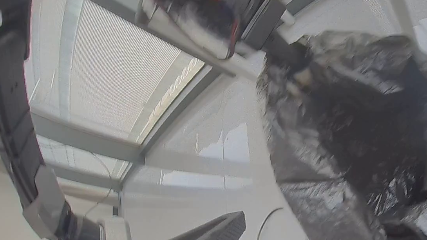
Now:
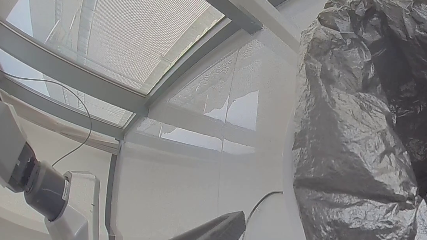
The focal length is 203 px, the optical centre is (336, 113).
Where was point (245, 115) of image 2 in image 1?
[239, 150]
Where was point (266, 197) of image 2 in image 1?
[270, 215]
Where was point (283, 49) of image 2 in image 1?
hidden
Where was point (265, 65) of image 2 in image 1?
[249, 104]
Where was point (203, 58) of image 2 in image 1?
[191, 104]
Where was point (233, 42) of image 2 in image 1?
[216, 86]
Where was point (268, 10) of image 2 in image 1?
[246, 66]
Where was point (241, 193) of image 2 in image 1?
[247, 217]
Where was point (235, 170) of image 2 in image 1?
[239, 199]
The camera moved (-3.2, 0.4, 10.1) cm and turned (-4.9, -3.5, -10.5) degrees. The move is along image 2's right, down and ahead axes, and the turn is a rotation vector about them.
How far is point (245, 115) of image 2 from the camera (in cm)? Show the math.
Match in image 1: (239, 150)
Lens distortion: too large to triangulate
Depth by eye ≈ 59.0 cm
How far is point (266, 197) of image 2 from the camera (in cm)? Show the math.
Match in image 1: (270, 215)
Lens distortion: too large to triangulate
Depth by eye ≈ 45.0 cm
